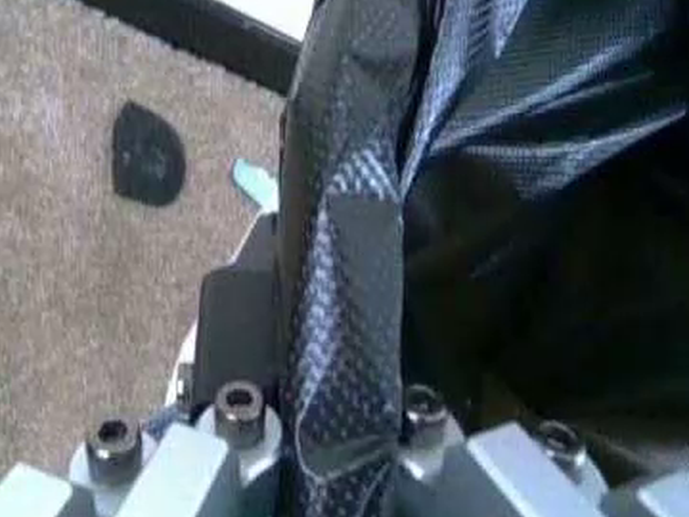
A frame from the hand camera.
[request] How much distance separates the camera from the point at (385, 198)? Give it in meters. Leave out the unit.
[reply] 0.095
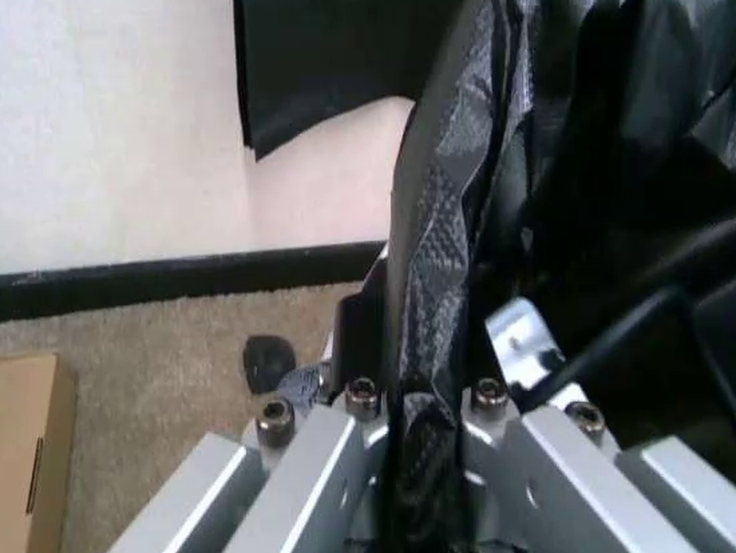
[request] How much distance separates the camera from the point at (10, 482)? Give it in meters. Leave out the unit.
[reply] 0.350
